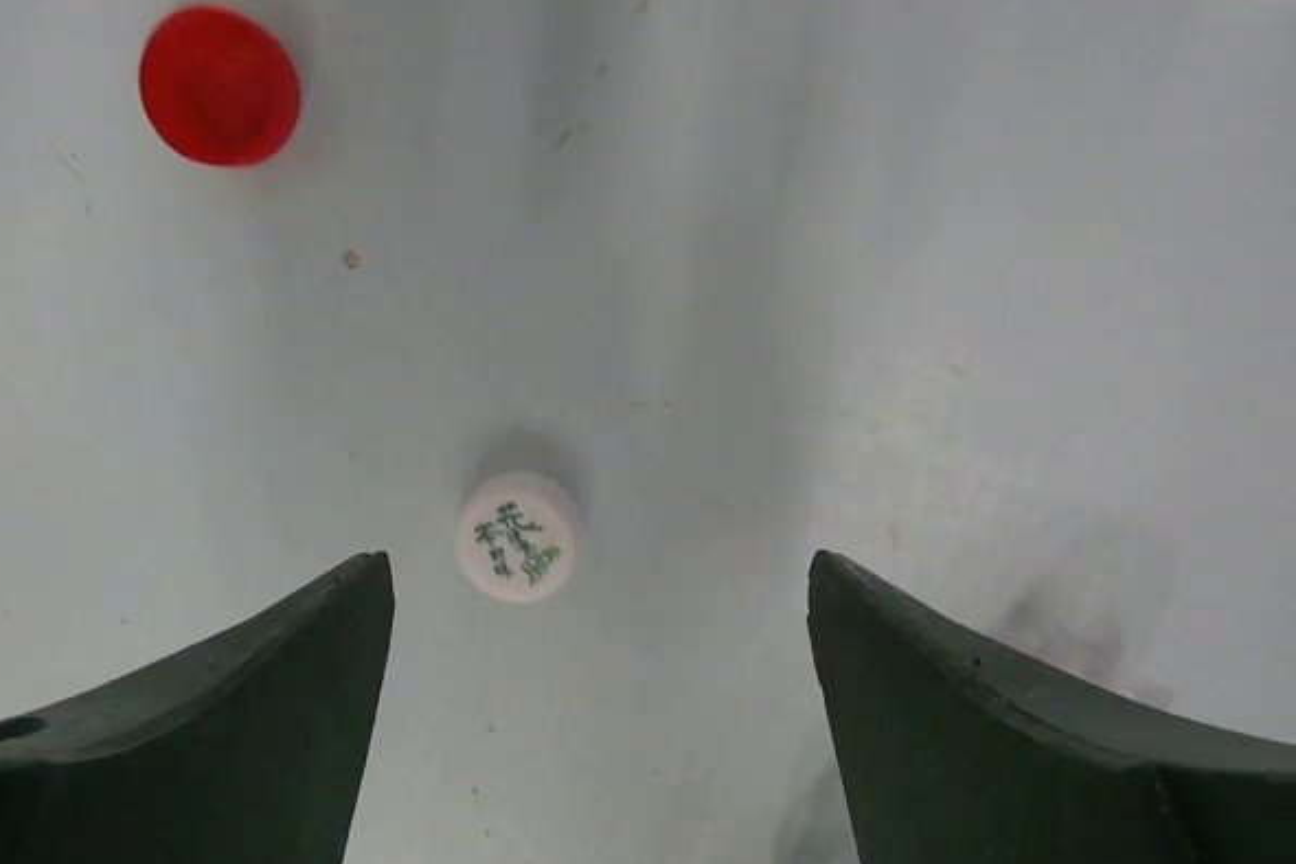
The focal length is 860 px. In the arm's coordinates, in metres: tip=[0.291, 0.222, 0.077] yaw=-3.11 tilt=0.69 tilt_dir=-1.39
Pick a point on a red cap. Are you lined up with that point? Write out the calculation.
Red cap: at (222, 91)
Spot straight below the gripper: (633, 488)
Offset right in the image: about -0.090 m
Offset up in the image: about 0.092 m
Image right, in the arm's axes = (cos(yaw), sin(yaw)) = (cos(-3.11), sin(-3.11)) = (-1.000, -0.032)
Image up, in the arm's axes = (-sin(yaw), cos(yaw)) = (0.032, -1.000)
Move = offset right * image right + offset up * image up = -0.090 * (-1.000, -0.032) + 0.092 * (0.032, -1.000) = (0.093, -0.089) m
Goal = tip + move = (0.291, 0.222) + (0.093, -0.089) = (0.384, 0.133) m
Distance to move = sqrt(0.093^2 + (-0.089)^2) = 0.129 m
Lined up (within 0.02 m)? 0.129 >= 0.02, so no
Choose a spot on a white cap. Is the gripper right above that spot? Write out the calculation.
White cap: at (518, 529)
Spot straight below the gripper: (633, 488)
Offset right in the image: about -0.028 m
Offset up in the image: about -0.010 m
Image right, in the arm's axes = (cos(yaw), sin(yaw)) = (cos(-3.11), sin(-3.11)) = (-1.000, -0.032)
Image up, in the arm's axes = (-sin(yaw), cos(yaw)) = (0.032, -1.000)
Move = offset right * image right + offset up * image up = -0.028 * (-1.000, -0.032) + (-0.010) * (0.032, -1.000) = (0.028, 0.011) m
Goal = tip + move = (0.291, 0.222) + (0.028, 0.011) = (0.319, 0.233) m
Distance to move = sqrt(0.028^2 + 0.011^2) = 0.030 m
Lined up (within 0.02 m)? 0.030 >= 0.02, so no
